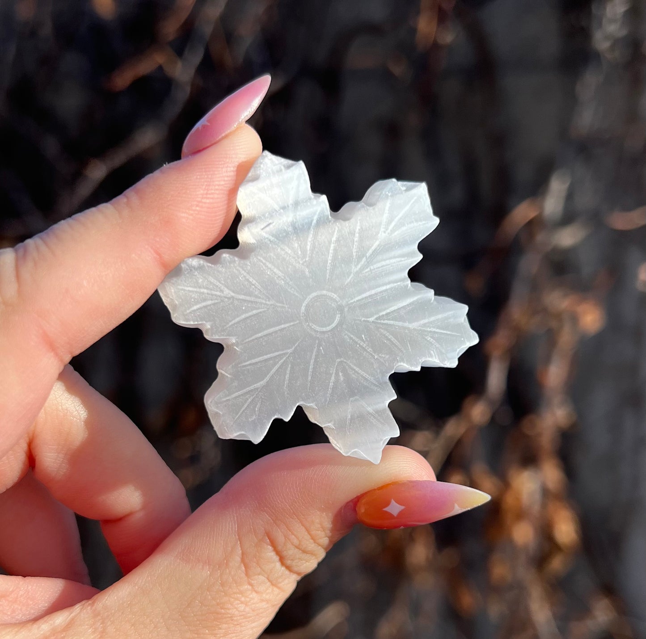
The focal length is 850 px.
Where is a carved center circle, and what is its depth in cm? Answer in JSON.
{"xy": [322, 312], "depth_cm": 15.2}
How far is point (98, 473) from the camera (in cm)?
17.7
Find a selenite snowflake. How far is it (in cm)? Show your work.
Position in the image: (316, 309)
Endpoints: (257, 441), (373, 185)
Size in pixels = √((373 - 257)² + (441 - 185)²) = 281 px
Actual size ≈ 5.0 cm
Depth = focal length × actual size / size in pixels = 850 × 5.0 / 281 = 15.1 cm
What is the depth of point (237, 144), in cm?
15.8
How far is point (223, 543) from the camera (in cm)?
15.5
